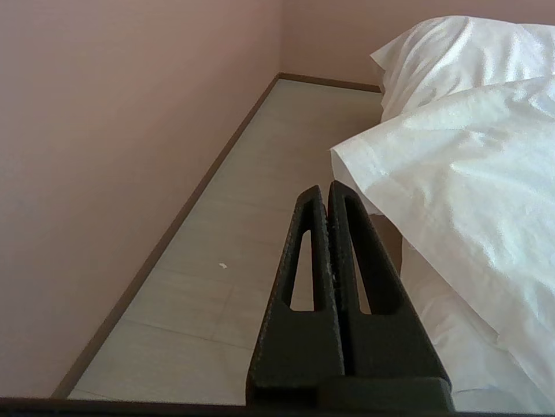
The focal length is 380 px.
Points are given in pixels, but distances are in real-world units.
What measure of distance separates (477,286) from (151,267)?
0.993 meters

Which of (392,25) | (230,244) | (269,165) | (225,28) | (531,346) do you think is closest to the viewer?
(531,346)

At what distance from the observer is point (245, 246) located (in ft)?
4.197

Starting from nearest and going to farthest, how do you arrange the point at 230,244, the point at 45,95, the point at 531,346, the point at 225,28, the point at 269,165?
the point at 531,346
the point at 45,95
the point at 230,244
the point at 225,28
the point at 269,165

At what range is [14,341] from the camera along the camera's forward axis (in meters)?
0.720

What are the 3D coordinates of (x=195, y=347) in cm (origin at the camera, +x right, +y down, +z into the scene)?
(-21.6, 36.5, 99.0)

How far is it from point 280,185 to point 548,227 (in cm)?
117.1

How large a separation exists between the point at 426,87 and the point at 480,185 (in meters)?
0.546

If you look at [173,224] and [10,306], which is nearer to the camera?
[10,306]

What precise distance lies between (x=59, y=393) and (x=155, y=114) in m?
0.727

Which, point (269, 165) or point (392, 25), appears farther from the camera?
point (392, 25)

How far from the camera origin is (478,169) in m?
0.503

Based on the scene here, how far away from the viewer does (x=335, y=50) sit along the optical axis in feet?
7.754

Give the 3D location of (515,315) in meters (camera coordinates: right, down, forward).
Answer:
(0.248, 0.112, 0.377)

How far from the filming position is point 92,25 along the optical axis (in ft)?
2.521

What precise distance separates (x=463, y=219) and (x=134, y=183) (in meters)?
0.847

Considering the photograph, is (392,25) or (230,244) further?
(392,25)

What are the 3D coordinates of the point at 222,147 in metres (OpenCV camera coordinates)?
(-0.241, -0.266, 1.681)

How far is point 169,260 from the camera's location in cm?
122.1

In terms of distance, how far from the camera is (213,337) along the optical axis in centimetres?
101.2

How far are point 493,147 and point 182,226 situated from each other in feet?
3.448

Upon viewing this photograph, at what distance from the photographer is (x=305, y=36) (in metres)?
2.357

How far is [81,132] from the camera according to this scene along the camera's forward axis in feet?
2.605
